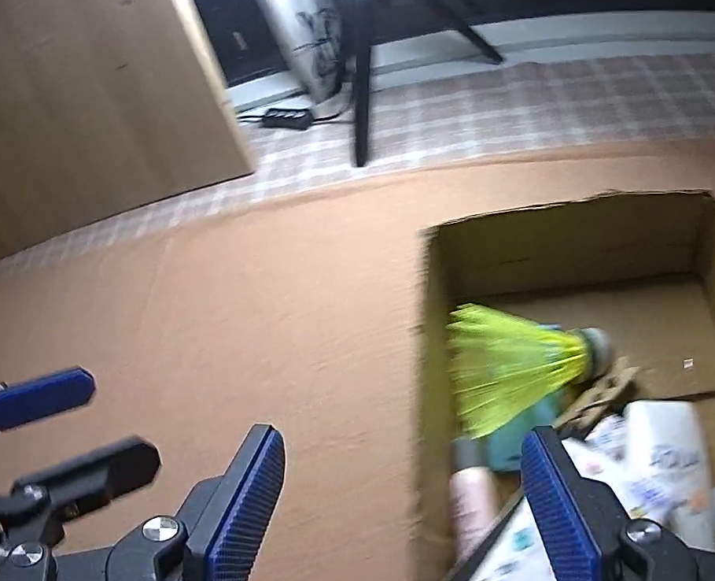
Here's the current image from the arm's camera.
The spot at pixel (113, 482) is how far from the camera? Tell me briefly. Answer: Approximately 12.1 cm.
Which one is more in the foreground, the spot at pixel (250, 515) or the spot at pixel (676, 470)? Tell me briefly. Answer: The spot at pixel (250, 515), by the look of it.
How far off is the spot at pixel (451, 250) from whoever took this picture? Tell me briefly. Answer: Depth: 29.7 cm.
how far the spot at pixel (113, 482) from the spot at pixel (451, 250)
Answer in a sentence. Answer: My estimate is 23.3 cm.
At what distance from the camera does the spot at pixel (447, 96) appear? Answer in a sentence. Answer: It's about 48.1 cm away.
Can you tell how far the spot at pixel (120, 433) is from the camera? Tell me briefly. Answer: 36.4 cm or so.
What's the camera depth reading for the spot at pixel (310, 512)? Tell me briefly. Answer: 27.7 cm from the camera.
